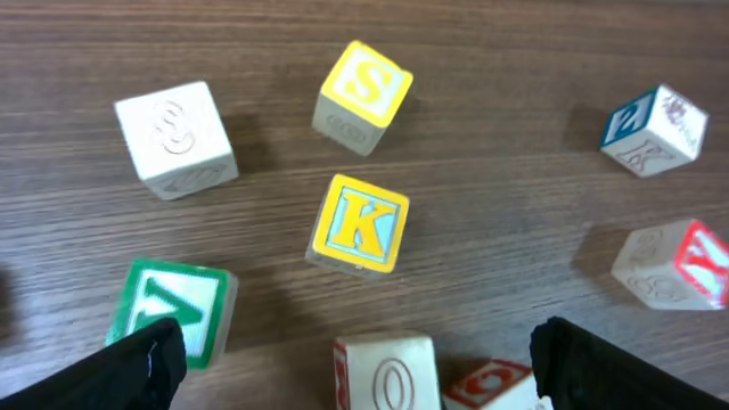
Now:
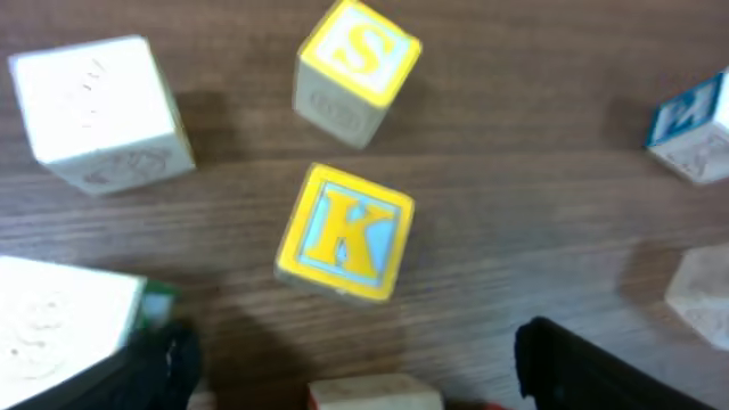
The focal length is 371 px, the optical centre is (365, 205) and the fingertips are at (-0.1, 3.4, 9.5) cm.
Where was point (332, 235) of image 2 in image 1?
[349, 226]
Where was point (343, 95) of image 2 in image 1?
[353, 118]
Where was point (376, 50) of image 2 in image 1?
[378, 83]
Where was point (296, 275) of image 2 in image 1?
[325, 255]
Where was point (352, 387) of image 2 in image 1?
[367, 336]
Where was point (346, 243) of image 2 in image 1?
[360, 231]
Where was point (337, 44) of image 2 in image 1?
[348, 80]
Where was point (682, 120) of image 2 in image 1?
[626, 125]
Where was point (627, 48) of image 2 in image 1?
[586, 63]
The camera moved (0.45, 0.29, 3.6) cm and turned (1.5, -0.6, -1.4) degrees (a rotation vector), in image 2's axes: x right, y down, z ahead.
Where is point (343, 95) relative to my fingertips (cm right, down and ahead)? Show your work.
Same point in image 1: (353, 118)
Lens distortion: small
With the camera's turn undone = (353, 118) rotated by (-1.5, 0.6, 1.4) degrees = (359, 128)
Shift in y = 128 - 95 = 33 px
Pixels from centre = 128 - 205 = -77 px
Depth = (focal length * move down - pixels from centre * move ahead) / shift = (371 * 0.29 - (-77) * 3.6) / 33 = (107.59 - (-277.2)) / 33 = 384.79 / 33 = 11.7 cm
Right of the camera = (x - centre x) * depth / focal length = (343 - 365) * 11.7 / 371 = -0.7 cm
Down from the camera = (y - centre y) * depth / focal length = (95 - 205) * 11.7 / 371 = -3.5 cm
Offset = (right, down, depth) - fingertips = (-0.7, -3.5, 11.7) - (-0.1, 3.4, 9.5) = (-0.6, -6.9, 2.2) cm
If I closed now, would that point be between the fingertips? no
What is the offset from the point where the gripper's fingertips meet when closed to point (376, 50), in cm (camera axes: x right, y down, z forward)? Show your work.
Same point in image 1: (378, 83)
Lens distortion: small
With the camera's turn undone = (378, 83) rotated by (-1.5, 0.6, 1.4) degrees = (385, 94)
Shift in y = 94 - 50 = 44 px
Pixels from centre = 94 - 205 = -111 px
Depth = (focal length * move down - pixels from centre * move ahead) / shift = (371 * 0.29 - (-111) * 3.6) / 44 = (107.59 - (-399.6)) / 44 = 507.19 / 44 = 11.5 cm
Right of the camera = (x - centre x) * depth / focal length = (376 - 365) * 11.5 / 371 = 0.3 cm
Down from the camera = (y - centre y) * depth / focal length = (50 - 205) * 11.5 / 371 = -4.8 cm
Offset = (right, down, depth) - fingertips = (0.3, -4.8, 11.5) - (-0.1, 3.4, 9.5) = (0.4, -8.2, 2.0) cm
If I closed now, would that point be between the fingertips? no
